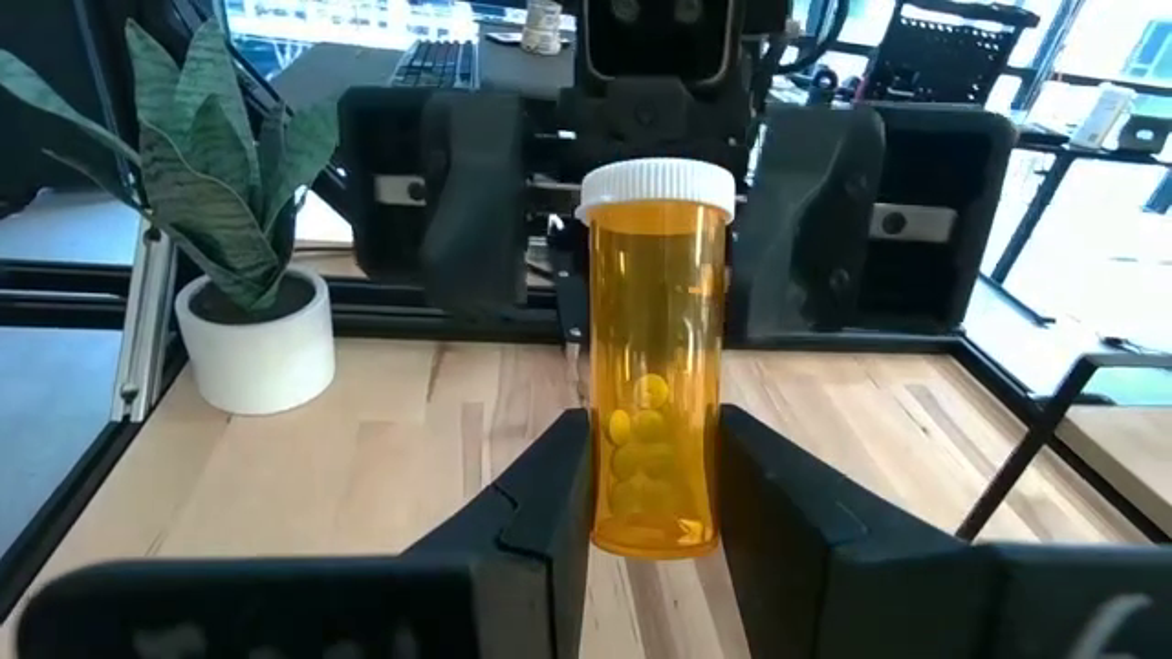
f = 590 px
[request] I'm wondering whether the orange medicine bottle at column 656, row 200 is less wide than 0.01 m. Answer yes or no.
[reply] no
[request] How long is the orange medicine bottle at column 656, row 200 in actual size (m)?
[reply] 0.064
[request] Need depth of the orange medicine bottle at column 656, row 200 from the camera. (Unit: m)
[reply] 0.097
